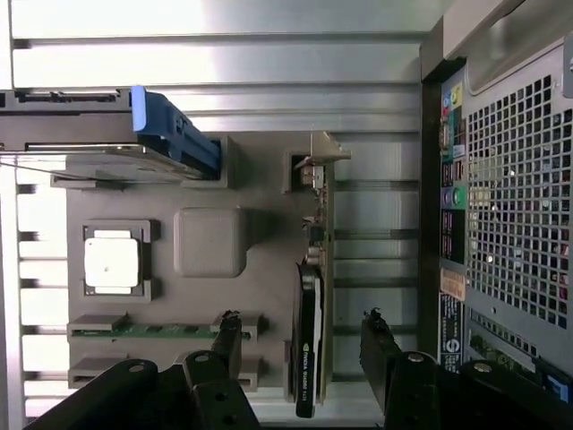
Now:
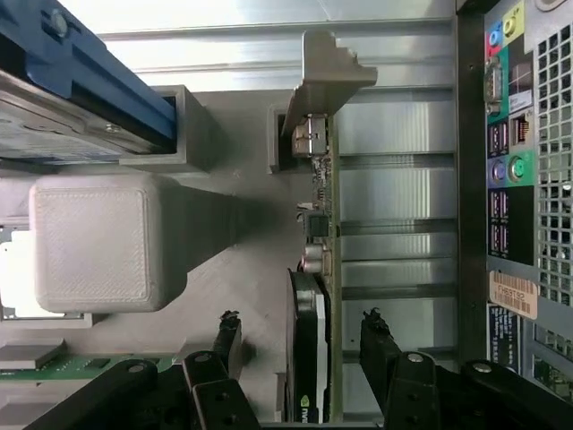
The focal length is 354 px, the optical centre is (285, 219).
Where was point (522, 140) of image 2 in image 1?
[460, 177]
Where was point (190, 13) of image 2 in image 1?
[226, 72]
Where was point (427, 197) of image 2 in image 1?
[399, 213]
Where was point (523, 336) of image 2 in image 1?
[464, 317]
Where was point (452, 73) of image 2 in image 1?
[418, 123]
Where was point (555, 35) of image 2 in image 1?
[476, 112]
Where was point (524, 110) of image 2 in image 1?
[461, 157]
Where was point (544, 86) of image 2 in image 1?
[471, 144]
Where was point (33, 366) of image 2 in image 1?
[110, 328]
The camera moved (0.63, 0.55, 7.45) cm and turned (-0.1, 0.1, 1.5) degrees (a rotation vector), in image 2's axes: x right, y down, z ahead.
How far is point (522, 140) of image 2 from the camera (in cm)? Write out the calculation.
In image 1: (460, 177)
Lens distortion: small
Without the rotation = (460, 177) rotated by (0.1, -0.1, -1.5) degrees = (458, 172)
Shift in x = 458 - 522 = -64 px
Pixels from centre = 458 - 285 = 173 px
Depth = (focal length · move right - pixels from centre · move ahead) / shift = (354 · 0.63 - 173 · 7.45) / (-64) = (223.02 - 1288.85) / (-64) = -1065.83 / (-64) = 16.7 cm
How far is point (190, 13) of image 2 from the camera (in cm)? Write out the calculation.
In image 1: (226, 72)
Lens distortion: small
Without the rotation = (226, 72) rotated by (0.1, -0.1, -1.5) degrees = (221, 73)
Shift in y = 73 - 13 = 60 px
Pixels from centre = 73 - 219 = -146 px
Depth = (focal length · move down - pixels from centre · move ahead) / shift = (354 · 0.55 - (-146) · 7.45) / 60 = (194.7 - (-1087.7)) / 60 = 1282.4 / 60 = 21.4 cm
